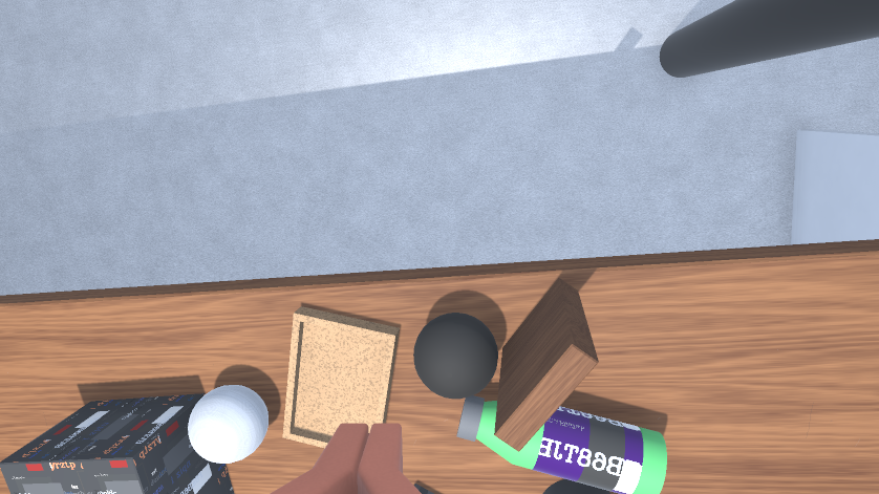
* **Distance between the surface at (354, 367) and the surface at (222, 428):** 10.0 centimeters
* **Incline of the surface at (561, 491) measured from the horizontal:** 90°
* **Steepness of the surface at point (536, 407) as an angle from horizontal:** 0°
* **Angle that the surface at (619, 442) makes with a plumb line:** 33°
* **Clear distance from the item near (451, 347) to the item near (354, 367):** 1.9 centimeters
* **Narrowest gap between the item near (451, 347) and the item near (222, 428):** 13.0 centimeters
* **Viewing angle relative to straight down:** 17°
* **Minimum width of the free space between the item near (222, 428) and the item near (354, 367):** 1.1 centimeters
